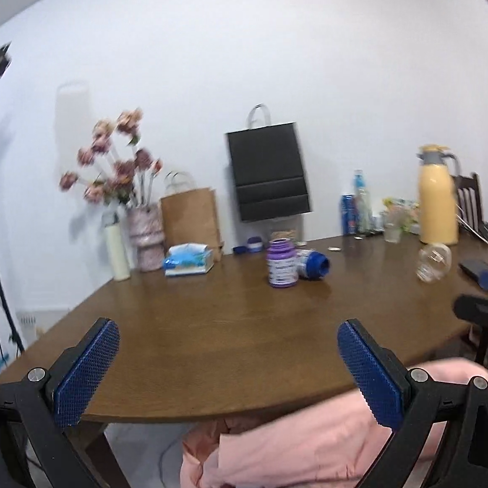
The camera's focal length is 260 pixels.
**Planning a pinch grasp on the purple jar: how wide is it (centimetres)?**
About 6.1 centimeters across.

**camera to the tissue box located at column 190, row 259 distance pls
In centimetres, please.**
75.2 centimeters.

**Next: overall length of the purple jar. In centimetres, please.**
I make the purple jar about 10.3 centimeters.

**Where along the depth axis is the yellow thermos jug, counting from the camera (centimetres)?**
About 56.7 centimeters from the camera.

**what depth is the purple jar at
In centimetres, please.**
53.5 centimeters or so.

